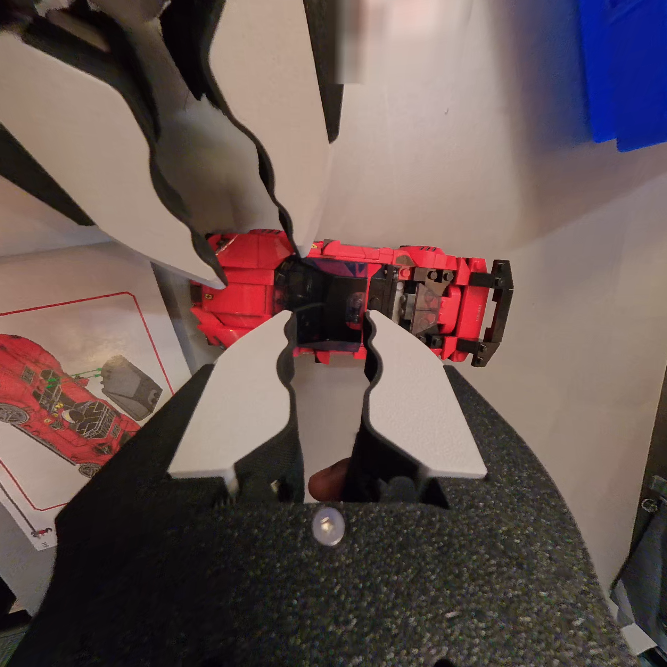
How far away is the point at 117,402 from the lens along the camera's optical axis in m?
0.168

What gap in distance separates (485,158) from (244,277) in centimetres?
17.0

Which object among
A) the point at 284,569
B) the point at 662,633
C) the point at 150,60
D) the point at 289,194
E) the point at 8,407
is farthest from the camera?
the point at 662,633

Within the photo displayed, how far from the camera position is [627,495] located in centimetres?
31.5

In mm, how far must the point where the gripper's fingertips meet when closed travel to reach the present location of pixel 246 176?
91

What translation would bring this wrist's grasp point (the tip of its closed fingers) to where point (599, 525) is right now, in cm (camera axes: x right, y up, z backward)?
(30.4, -22.7, -17.4)

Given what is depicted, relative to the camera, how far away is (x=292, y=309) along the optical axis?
0.147 metres

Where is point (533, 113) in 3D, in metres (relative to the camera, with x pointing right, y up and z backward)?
(0.128, 0.141, -0.179)

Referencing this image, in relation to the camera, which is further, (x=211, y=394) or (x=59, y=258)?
(x=59, y=258)

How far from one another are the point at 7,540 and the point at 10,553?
0.011 meters

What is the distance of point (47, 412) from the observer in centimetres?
16.0

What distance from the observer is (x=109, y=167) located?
0.245 ft

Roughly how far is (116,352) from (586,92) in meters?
0.335

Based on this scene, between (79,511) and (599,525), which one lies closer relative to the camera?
(79,511)

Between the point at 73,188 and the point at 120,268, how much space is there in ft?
0.279

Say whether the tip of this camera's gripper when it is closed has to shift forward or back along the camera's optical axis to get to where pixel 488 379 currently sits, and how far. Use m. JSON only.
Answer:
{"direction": "forward", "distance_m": 0.085}

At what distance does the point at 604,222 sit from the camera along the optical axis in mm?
213

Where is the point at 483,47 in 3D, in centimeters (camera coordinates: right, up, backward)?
(8.7, 16.6, -16.3)

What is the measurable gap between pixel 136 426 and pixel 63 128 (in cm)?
16.4

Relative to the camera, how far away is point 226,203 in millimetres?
156

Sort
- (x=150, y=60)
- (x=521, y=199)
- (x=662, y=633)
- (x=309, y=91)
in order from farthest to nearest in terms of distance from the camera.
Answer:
(x=662, y=633)
(x=521, y=199)
(x=150, y=60)
(x=309, y=91)

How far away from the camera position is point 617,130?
15.6 centimetres

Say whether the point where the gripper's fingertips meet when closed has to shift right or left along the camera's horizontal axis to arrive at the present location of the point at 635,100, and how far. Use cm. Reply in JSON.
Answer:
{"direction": "right", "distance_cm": 15.8}

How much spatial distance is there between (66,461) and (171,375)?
0.083 m

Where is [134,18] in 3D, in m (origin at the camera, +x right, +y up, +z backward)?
(-0.056, 0.088, -0.078)

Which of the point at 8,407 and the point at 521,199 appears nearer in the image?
the point at 8,407

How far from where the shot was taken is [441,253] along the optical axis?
162 millimetres
